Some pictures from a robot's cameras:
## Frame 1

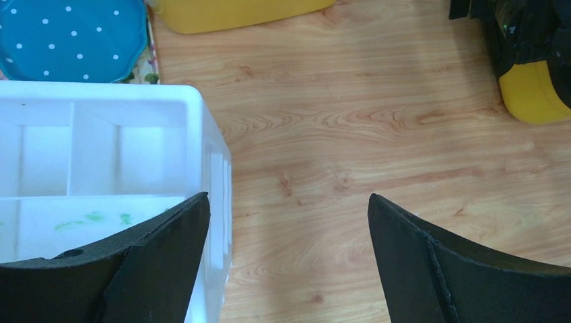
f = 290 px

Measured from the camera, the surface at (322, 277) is 42.6 centimeters away.
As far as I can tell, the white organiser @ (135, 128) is 21.4 centimeters from the camera.
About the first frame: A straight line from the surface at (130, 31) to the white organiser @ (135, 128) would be 26.9 centimeters long.
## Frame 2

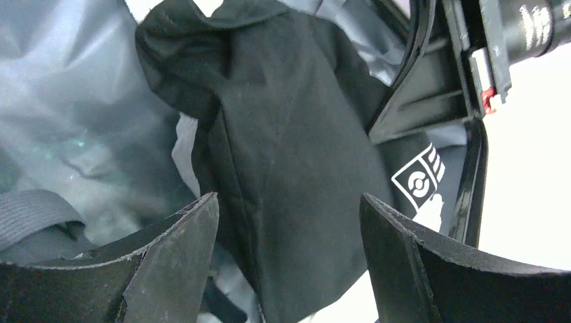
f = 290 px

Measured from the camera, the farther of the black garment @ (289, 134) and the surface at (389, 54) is the surface at (389, 54).
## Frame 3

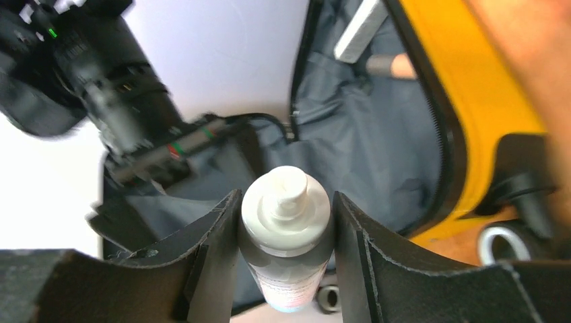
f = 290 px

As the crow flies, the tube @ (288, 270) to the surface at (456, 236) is 29.3 centimeters.
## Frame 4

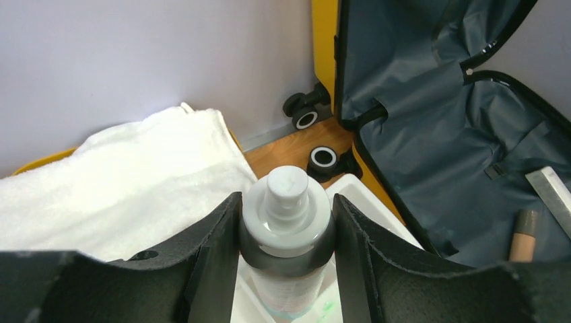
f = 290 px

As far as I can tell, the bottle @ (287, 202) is 9.6 centimeters from the camera.
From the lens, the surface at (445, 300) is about 4.7 centimeters away.
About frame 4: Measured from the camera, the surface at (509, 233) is 52.4 centimeters away.
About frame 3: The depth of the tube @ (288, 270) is 11.4 centimeters.
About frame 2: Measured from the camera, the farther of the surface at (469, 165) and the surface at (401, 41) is the surface at (401, 41).
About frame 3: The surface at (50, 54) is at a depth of 19.8 centimeters.
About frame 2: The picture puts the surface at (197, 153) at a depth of 19.3 centimeters.
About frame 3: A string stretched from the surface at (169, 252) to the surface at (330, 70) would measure 54.1 centimeters.
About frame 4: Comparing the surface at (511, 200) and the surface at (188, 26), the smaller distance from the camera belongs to the surface at (188, 26).
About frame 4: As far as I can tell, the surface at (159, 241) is 31.8 centimeters from the camera.
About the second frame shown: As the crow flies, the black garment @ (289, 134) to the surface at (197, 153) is 6.3 centimeters.
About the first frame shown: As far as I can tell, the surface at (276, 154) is 43.4 centimeters from the camera.
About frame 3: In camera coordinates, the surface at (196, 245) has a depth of 8.0 centimeters.
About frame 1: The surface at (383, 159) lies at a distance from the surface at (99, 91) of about 39.0 centimeters.
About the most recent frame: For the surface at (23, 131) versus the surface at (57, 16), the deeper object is the surface at (23, 131).
